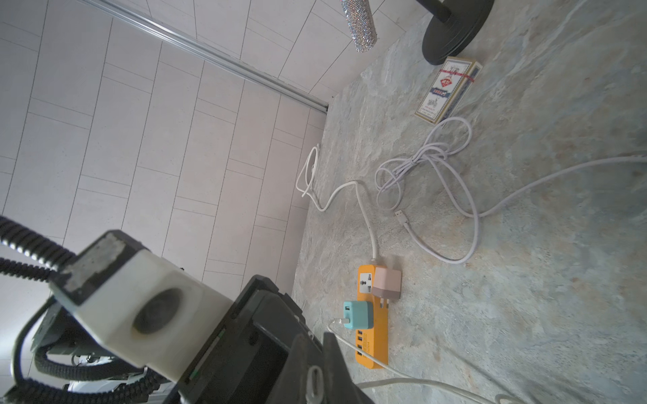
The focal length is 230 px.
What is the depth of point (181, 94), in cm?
72.3
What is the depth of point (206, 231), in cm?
77.7
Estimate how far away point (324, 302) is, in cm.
60.0
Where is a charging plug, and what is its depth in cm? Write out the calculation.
Position in the image: (358, 310)
Edges: (343, 315), (373, 315)
Size in the image = 373 - 343 = 30 px
Real size ~ 5.0 cm
Distance from the camera = focal length * real size / size in the image = 230 * 5.0 / 30 = 38.3 cm
